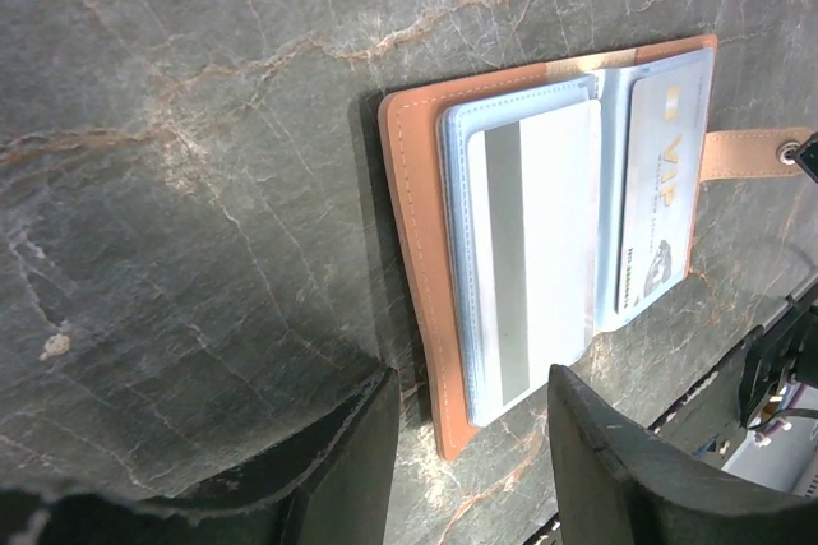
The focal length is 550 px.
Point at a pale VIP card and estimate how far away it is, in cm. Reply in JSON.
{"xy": [669, 98], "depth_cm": 18.8}
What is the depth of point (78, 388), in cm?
9.8
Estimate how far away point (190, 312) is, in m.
0.108
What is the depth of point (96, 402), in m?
0.101
